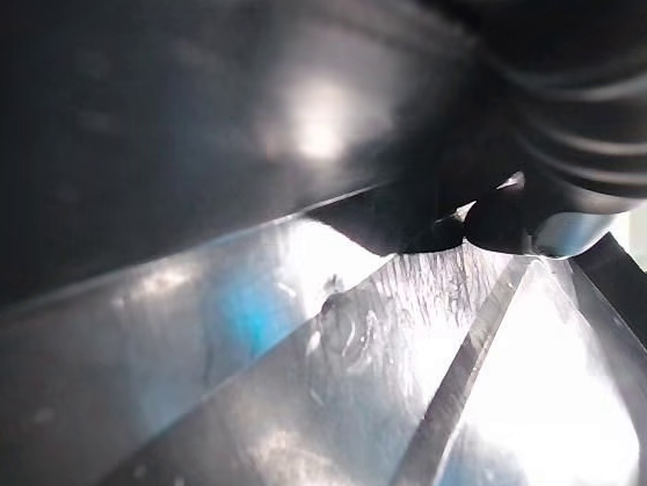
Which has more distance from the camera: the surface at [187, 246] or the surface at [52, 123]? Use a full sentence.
Comparing the surface at [187, 246] and the surface at [52, 123], the more distant object is the surface at [187, 246].
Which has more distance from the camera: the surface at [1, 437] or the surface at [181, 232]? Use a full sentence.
Comparing the surface at [1, 437] and the surface at [181, 232], the more distant object is the surface at [181, 232].
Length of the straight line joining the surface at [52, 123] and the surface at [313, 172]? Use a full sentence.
The estimated distance from the surface at [313, 172] to the surface at [52, 123] is 0.045 m.
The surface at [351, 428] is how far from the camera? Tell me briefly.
The depth of the surface at [351, 428] is 0.097 m.
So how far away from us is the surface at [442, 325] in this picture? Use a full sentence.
From the lens, the surface at [442, 325] is about 0.098 m away.
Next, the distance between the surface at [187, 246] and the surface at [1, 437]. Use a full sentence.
The segment joining the surface at [187, 246] and the surface at [1, 437] has a length of 0.049 m.
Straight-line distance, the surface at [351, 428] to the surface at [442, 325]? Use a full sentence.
The straight-line distance between the surface at [351, 428] and the surface at [442, 325] is 0.039 m.
